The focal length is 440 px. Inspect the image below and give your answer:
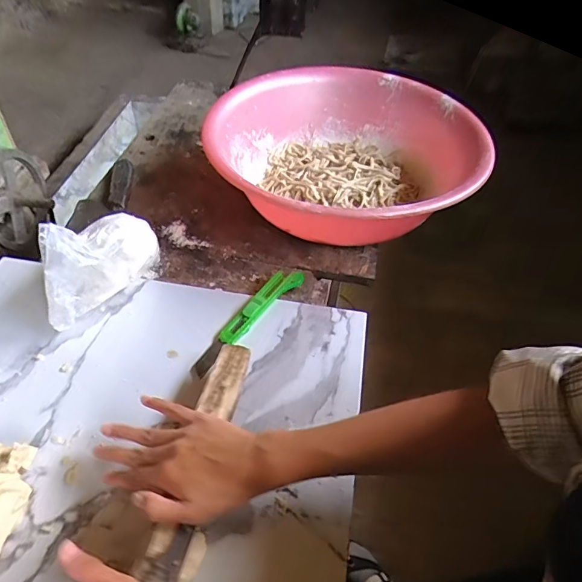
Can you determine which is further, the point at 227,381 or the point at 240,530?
the point at 227,381

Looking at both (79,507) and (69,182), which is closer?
(79,507)

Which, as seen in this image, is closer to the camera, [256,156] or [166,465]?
[166,465]

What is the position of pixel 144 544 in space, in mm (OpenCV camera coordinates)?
(-126, 219, 379)

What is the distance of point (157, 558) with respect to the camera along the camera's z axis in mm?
331

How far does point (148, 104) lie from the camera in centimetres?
233.4

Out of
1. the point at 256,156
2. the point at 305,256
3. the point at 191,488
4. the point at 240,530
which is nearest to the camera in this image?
the point at 191,488

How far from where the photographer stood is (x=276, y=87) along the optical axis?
2.492 ft

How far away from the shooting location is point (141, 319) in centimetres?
53.3

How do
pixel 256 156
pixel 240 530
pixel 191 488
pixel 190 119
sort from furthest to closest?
pixel 190 119, pixel 256 156, pixel 240 530, pixel 191 488

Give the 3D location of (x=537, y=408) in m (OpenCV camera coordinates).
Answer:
(0.171, 0.082, 0.304)

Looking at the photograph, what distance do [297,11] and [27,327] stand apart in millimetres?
569

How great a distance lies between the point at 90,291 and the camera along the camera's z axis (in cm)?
52.6

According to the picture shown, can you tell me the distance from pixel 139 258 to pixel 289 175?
29.6cm

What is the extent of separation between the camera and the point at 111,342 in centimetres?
51.2

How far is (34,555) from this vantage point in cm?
37.2

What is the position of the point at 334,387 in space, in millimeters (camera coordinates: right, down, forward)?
(49, 107, 486)

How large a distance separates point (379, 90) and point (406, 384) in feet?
2.835

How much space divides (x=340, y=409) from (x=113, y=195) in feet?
1.598

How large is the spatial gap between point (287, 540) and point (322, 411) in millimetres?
131

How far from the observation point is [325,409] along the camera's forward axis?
0.466 m

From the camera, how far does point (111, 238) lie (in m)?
0.527

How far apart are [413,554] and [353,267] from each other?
86.9cm
